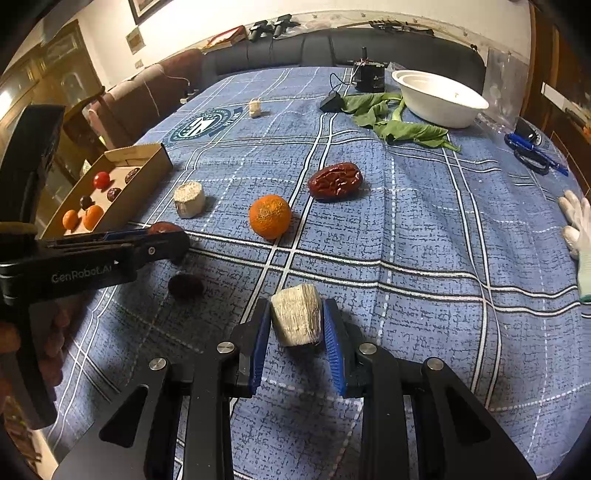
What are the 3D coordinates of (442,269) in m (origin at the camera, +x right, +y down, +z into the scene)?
(0.098, 0.015, 0.126)

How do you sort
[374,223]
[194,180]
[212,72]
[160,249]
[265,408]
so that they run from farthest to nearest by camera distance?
[212,72] → [194,180] → [374,223] → [160,249] → [265,408]

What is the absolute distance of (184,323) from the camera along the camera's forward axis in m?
0.139

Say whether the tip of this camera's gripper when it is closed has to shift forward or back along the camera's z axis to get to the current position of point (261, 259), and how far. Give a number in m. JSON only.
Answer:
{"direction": "forward", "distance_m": 0.030}

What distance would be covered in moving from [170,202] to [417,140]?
0.280 meters

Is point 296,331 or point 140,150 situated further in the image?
point 140,150

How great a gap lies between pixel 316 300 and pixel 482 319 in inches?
4.34

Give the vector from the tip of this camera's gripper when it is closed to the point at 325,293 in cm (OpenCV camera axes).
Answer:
(1.9, -0.8, 0.9)

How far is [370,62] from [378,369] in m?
0.428

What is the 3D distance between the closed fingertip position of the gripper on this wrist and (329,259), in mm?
42

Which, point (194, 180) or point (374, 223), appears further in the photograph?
point (194, 180)

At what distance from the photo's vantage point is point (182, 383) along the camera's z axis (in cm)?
6.2

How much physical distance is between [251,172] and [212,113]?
0.252m

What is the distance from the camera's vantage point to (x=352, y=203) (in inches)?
6.79

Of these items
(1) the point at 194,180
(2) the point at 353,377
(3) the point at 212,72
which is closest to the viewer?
(2) the point at 353,377

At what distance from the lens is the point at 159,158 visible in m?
0.232

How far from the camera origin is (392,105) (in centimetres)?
26.4

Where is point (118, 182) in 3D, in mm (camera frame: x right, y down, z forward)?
(-276, -100, 269)

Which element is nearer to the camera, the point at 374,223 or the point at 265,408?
the point at 265,408

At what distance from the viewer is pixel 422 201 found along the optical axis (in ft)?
0.504

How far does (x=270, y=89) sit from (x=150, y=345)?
1.533 ft

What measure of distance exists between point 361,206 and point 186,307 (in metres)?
0.151

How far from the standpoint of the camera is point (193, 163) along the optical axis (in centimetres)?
25.0

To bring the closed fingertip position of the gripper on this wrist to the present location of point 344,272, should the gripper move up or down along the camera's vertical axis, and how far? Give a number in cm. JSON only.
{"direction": "up", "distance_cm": 2.0}

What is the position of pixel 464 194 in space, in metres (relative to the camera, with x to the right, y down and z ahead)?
(0.155, -0.047, 0.159)

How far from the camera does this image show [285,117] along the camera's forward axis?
28.0cm

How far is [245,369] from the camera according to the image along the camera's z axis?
2.75 inches
